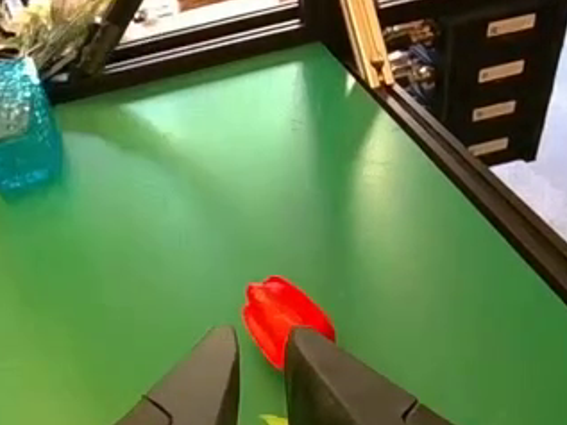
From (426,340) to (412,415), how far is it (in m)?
0.218

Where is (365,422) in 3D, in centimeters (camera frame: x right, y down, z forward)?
(1.0, 2.5, 7.0)

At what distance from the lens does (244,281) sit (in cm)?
32.4

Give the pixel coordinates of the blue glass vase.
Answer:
(8, 116)

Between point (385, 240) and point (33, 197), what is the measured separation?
0.257 meters

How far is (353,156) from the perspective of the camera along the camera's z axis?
1.391 feet

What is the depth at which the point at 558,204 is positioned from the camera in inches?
61.72

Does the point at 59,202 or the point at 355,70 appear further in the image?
the point at 355,70

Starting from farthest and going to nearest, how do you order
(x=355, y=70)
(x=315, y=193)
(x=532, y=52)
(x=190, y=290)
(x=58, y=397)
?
(x=532, y=52) → (x=355, y=70) → (x=315, y=193) → (x=190, y=290) → (x=58, y=397)

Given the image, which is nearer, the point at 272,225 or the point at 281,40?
the point at 272,225

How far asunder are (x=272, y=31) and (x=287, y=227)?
296mm

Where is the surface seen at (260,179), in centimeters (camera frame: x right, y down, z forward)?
(-1.7, -2.2, 40.8)

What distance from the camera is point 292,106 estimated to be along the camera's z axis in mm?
496

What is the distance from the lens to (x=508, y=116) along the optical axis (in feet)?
2.362

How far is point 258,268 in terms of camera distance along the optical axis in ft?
1.090

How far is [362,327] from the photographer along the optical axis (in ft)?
0.953

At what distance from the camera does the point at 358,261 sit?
1.087ft

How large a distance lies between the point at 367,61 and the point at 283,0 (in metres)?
0.160
